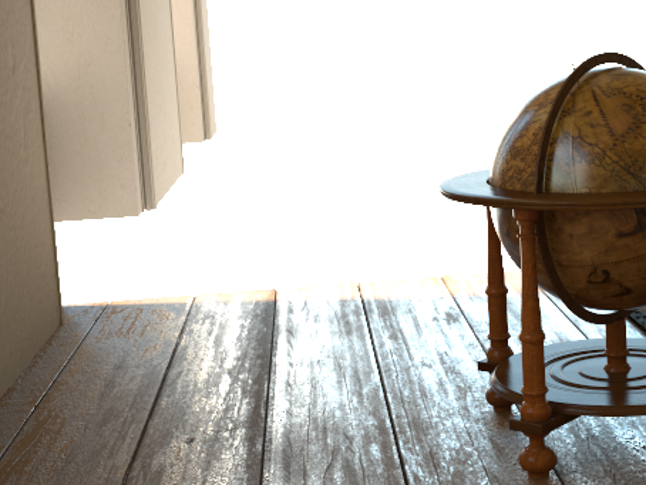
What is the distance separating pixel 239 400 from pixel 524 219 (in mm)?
1884

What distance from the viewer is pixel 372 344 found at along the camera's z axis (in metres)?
6.43

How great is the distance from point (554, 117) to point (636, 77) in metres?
0.36

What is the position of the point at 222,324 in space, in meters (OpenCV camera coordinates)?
(-0.55, 0.45, 7.07)

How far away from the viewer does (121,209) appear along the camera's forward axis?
11668 millimetres

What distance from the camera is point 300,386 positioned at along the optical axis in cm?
574

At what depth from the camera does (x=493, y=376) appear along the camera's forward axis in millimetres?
4831

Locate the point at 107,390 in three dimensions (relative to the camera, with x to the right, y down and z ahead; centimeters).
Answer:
(-98, 67, 593)

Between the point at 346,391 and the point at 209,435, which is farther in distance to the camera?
the point at 346,391

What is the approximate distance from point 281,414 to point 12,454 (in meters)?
1.07

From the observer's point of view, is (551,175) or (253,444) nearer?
(551,175)

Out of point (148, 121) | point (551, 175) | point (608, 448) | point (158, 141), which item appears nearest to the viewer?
point (551, 175)

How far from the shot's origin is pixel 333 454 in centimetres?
479

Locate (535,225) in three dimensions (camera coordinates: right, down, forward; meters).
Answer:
(0.73, -0.06, 4.30)

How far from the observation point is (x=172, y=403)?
564 centimetres

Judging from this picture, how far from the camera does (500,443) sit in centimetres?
478

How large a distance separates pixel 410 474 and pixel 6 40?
129 inches

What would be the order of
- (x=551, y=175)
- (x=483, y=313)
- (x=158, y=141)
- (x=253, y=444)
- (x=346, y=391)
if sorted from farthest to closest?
(x=158, y=141) → (x=483, y=313) → (x=346, y=391) → (x=253, y=444) → (x=551, y=175)

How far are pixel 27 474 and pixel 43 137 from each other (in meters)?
2.81

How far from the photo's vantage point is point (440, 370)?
583 cm

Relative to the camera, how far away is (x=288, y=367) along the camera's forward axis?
19.9 feet

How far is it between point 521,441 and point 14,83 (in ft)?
11.0

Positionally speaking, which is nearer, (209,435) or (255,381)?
(209,435)
